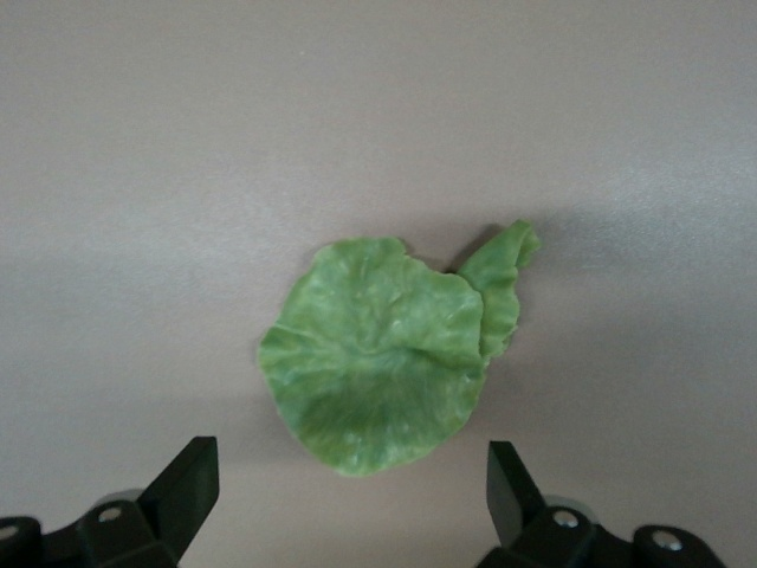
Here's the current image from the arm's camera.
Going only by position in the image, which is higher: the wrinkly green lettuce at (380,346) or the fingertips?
The wrinkly green lettuce at (380,346) is higher in the image.

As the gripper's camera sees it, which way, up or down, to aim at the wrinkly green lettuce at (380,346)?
Needs to go up.

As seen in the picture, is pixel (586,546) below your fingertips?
Yes.

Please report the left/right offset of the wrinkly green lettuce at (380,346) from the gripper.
It's 0.9 centimeters to the right.

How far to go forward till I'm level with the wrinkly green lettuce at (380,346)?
5.7 centimeters or so.

